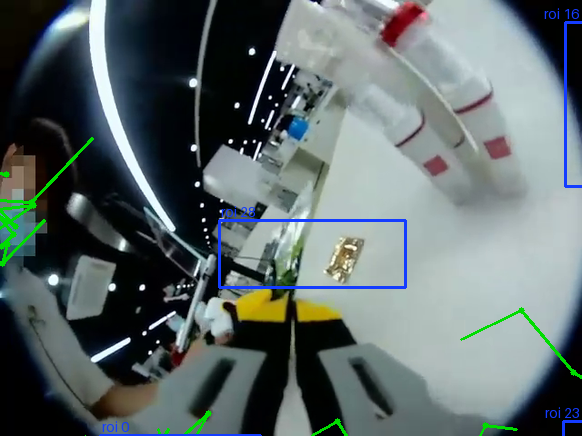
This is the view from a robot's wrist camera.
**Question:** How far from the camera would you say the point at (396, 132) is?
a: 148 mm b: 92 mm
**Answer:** b

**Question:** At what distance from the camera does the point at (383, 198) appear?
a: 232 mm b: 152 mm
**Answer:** a

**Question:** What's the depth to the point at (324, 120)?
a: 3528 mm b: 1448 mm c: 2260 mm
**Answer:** c

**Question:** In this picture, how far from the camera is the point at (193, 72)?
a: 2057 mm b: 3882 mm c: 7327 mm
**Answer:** a

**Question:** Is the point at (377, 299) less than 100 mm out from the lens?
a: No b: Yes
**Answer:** a

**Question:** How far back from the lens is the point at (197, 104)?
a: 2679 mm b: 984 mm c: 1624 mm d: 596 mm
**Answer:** a

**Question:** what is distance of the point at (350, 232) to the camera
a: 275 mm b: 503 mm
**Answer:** a

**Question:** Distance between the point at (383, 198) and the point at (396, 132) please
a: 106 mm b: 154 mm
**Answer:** b

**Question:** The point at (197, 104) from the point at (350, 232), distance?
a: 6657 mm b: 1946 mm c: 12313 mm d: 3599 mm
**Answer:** d

